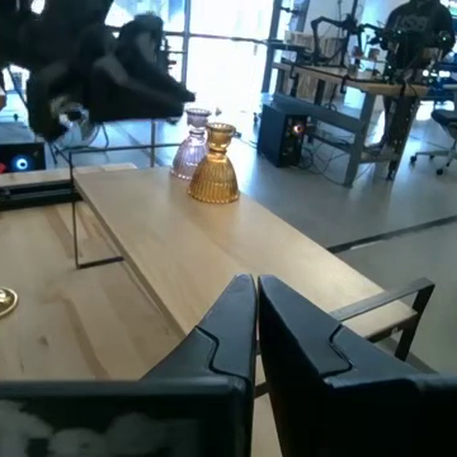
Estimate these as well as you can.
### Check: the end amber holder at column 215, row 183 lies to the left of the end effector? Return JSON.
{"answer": true}

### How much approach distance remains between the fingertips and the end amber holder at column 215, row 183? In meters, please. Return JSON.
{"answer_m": 0.419}

